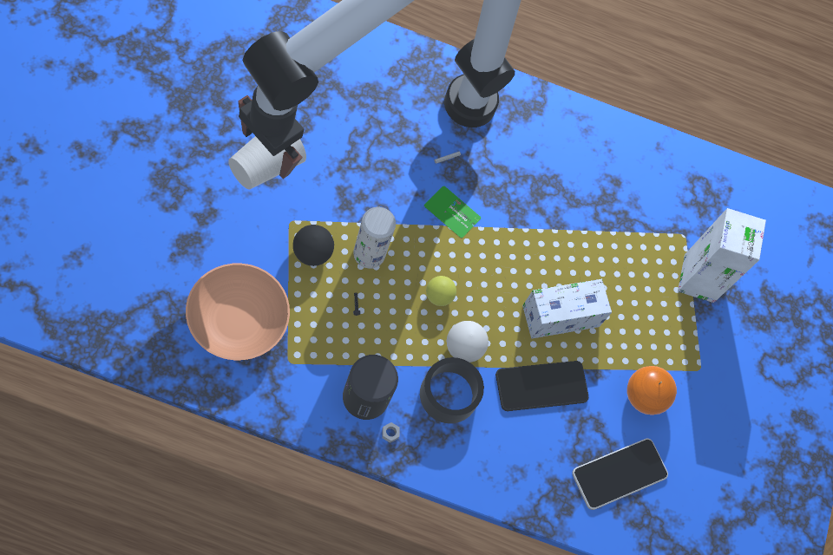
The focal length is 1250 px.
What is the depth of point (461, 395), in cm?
199.3
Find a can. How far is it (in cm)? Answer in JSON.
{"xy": [370, 387], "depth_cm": 186.0}
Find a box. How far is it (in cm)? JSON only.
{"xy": [722, 255], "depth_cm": 196.2}
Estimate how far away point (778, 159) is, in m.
3.24
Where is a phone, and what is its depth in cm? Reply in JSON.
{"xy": [619, 473], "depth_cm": 197.7}
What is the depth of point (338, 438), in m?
1.94
